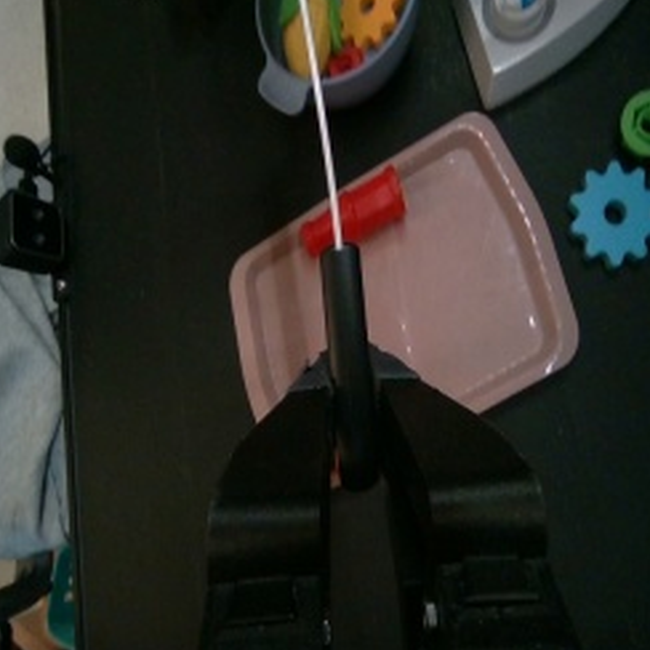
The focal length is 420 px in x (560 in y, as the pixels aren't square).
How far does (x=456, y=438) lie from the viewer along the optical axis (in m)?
0.086

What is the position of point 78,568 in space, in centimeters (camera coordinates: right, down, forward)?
(-19.9, 14.8, 33.8)

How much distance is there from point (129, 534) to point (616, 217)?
40.1cm

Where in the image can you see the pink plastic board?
[480,281]

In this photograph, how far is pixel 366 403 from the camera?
0.114 metres

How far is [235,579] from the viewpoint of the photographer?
71 millimetres

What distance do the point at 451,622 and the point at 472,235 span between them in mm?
266

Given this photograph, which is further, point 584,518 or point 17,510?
point 17,510

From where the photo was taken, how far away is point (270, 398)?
12.25 inches

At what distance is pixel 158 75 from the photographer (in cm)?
40.1

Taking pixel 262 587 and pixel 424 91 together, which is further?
pixel 424 91

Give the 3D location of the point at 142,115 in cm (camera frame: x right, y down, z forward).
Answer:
(-17.4, -14.9, 39.8)

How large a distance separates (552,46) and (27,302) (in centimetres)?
47.6

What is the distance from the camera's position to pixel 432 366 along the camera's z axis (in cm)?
29.4

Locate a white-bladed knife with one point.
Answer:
(326, 131)

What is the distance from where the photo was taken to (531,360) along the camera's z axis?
0.903ft

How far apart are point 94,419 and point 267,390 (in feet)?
0.530

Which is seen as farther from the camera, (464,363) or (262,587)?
(464,363)

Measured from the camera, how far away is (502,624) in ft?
0.211
